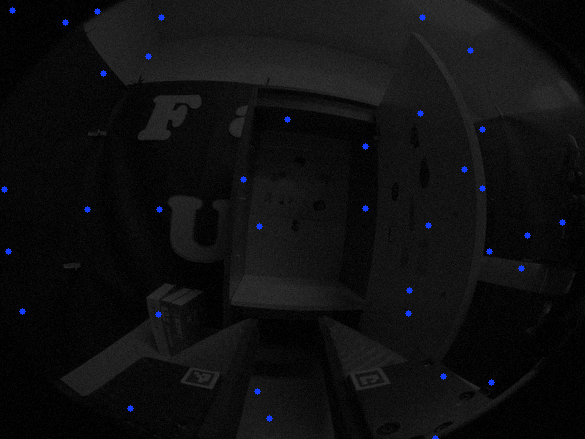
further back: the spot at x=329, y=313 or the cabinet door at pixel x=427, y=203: spot at x=329, y=313
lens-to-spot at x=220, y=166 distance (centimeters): 87.5
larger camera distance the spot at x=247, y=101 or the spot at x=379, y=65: spot at x=379, y=65
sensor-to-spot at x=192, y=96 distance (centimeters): 82.0
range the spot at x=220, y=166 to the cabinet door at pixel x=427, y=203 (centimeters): 81.5
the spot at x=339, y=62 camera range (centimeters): 101.9
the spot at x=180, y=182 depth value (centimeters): 82.8
